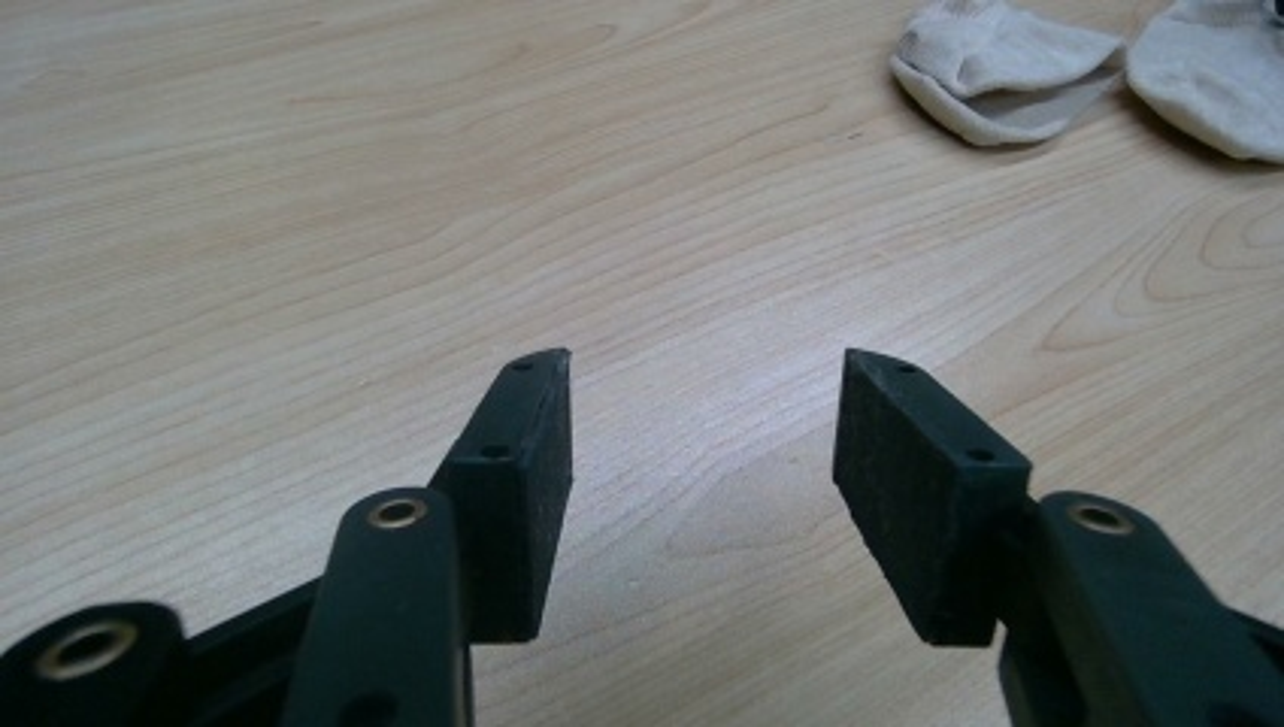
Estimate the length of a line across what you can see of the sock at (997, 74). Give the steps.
True size ≈ 7.9 cm
Endpoints: (899, 43), (1090, 105)
Size in the image = √((1090 - 899)² + (105 - 43)²) = 201 px
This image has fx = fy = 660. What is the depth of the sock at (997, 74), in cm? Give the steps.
Depth = focal length · true size / size in the image = 660 · 7.9 / 201 = 25.9 cm
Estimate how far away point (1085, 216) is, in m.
0.23
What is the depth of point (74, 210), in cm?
21.9
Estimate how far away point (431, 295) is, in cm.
20.0
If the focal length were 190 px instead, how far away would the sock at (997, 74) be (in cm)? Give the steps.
Depth = focal length · true size / size in the image = 190 · 7.9 / 201 = 7.5 cm
